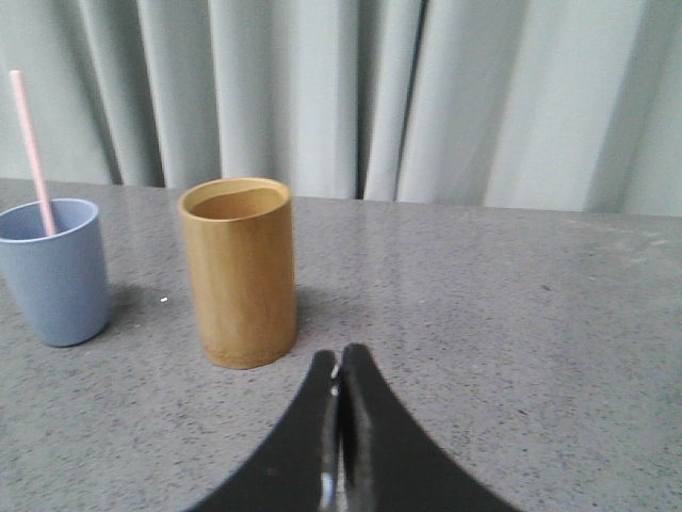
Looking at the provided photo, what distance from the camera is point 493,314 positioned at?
472mm

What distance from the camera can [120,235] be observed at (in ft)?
2.008

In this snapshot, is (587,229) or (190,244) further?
(587,229)

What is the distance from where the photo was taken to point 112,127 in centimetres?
71.7

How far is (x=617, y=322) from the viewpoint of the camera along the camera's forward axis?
459mm

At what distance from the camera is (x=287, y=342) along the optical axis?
0.420 metres

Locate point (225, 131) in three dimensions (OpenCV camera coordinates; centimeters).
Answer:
(-14.8, -14.8, 69.4)

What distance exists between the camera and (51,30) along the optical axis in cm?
66.4

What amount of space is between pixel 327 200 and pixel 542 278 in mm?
294

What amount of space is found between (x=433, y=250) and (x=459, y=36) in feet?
0.802

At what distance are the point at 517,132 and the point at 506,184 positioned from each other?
69mm

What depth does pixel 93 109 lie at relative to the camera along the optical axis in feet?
2.379

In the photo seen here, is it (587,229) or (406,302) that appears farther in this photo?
(587,229)

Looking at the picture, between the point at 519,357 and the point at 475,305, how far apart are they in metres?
0.075

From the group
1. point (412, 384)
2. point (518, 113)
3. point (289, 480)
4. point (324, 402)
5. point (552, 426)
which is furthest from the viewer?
point (518, 113)

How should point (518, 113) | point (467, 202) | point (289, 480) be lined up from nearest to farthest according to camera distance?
point (289, 480) → point (518, 113) → point (467, 202)

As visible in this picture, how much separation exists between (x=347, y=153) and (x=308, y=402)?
0.614 m

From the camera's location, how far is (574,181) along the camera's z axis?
0.654 m

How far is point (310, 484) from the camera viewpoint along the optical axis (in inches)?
2.58

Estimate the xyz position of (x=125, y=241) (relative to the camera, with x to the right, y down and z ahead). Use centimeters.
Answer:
(-24.1, -0.2, 59.9)

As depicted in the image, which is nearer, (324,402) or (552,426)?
(324,402)

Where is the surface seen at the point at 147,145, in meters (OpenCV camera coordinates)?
(-0.269, -0.139, 0.748)

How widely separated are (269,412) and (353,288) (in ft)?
0.566
